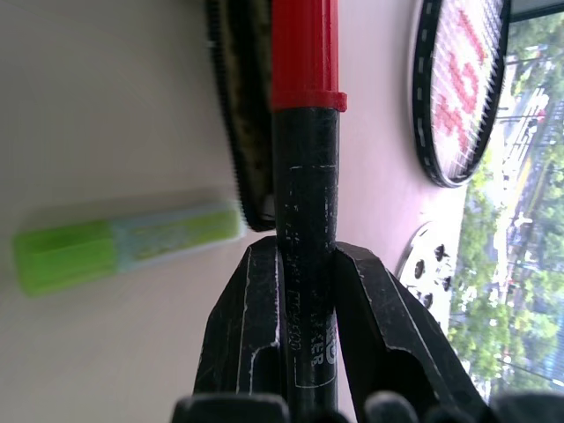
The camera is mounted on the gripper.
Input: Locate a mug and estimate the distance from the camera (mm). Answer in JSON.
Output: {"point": null, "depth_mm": null}
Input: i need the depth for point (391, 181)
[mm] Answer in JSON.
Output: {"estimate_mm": 335}
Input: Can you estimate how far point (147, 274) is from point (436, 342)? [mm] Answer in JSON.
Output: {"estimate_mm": 131}
